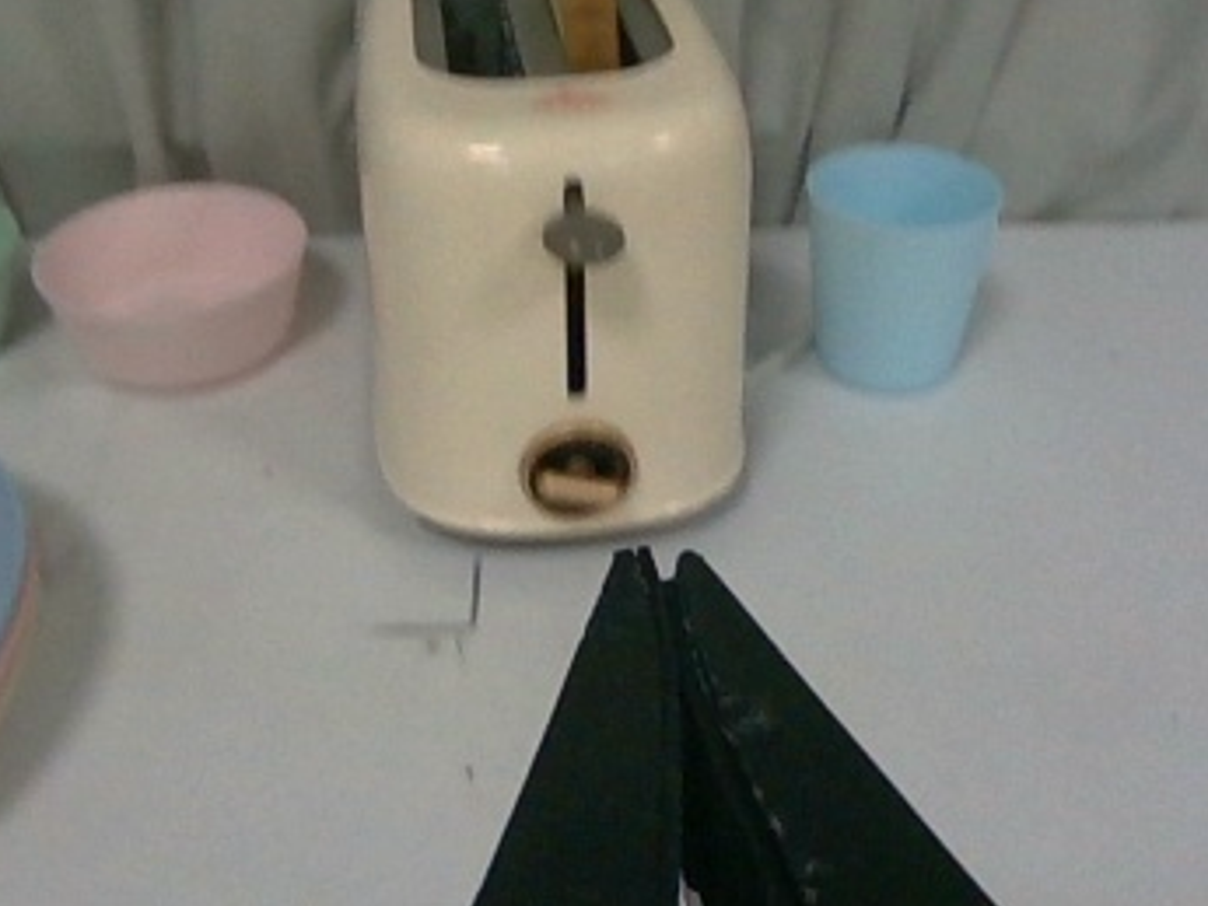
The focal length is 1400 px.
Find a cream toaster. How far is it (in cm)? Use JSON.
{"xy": [551, 211], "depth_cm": 42.9}
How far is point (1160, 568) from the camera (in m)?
0.483
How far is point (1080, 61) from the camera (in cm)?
63.2
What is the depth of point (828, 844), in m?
0.069
